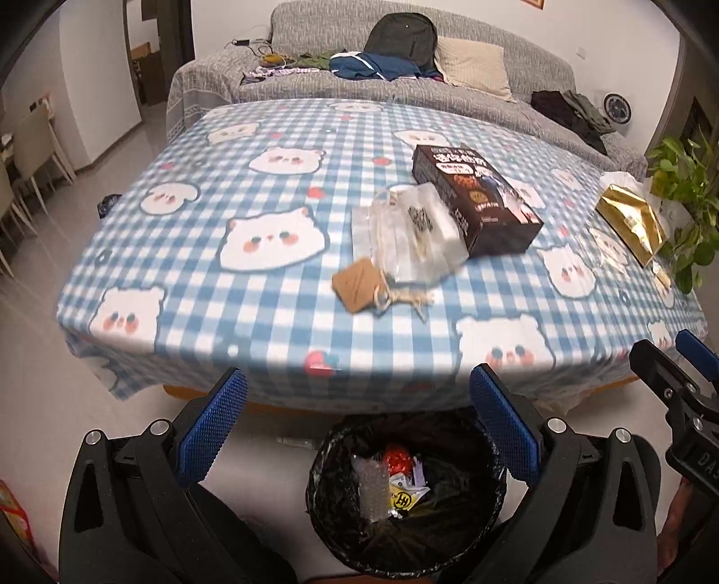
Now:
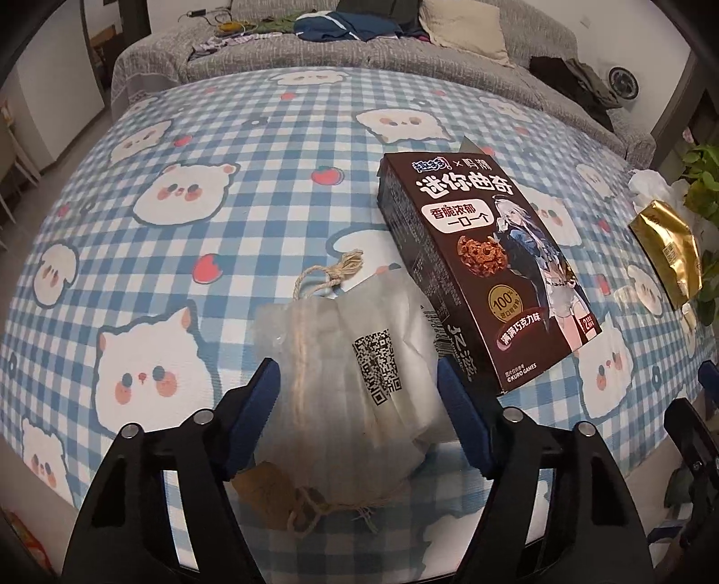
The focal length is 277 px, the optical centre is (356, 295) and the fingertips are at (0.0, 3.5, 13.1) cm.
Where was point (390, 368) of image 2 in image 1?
[426, 220]
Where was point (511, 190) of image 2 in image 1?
[485, 164]
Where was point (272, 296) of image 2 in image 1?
[359, 204]
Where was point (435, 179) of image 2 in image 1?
[443, 155]
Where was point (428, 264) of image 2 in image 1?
[440, 188]
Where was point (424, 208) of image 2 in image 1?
[437, 164]
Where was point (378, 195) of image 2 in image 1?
[412, 169]
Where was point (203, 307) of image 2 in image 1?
[316, 207]
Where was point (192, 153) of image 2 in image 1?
[287, 142]
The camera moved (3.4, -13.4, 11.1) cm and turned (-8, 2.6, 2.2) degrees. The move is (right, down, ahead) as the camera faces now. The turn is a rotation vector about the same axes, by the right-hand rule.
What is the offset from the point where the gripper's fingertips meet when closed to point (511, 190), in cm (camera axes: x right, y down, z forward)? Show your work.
Match in image 1: (485, 164)
Lens distortion: too large to triangulate
Estimated depth: about 15.6 cm
Right of the camera: about 10.4 cm
Down from the camera: about -7.1 cm
From the fingertips = (right, down, depth) - fingertips = (10.4, -7.1, 15.6) - (0.0, 3.5, 13.1) = (10.4, -10.6, 2.5) cm
Would closing now pinch that exact spot? no
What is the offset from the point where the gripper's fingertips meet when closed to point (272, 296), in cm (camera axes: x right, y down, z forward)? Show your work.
Match in image 1: (359, 204)
Lens distortion: small
Without the rotation = (359, 204) rotated by (8, -2.6, -2.2) degrees = (342, 159)
Shift in y = 159 - 296 = -137 px
Pixels from centre = 159 - 295 = -136 px
Depth = (focal length * move down - pixels from centre * move ahead) / shift = (277 * (-13.4) - (-136) * 11.1) / (-137) = (-3711.8 - (-1509.6)) / (-137) = -2202.2 / (-137) = 16.1 cm
Right of the camera: about -5.1 cm
Down from the camera: about 0.1 cm
From the fingertips = (right, down, depth) - fingertips = (-5.1, 0.1, 16.1) - (0.0, 3.5, 13.1) = (-5.1, -3.4, 3.0) cm
Would closing now pinch that exact spot? no
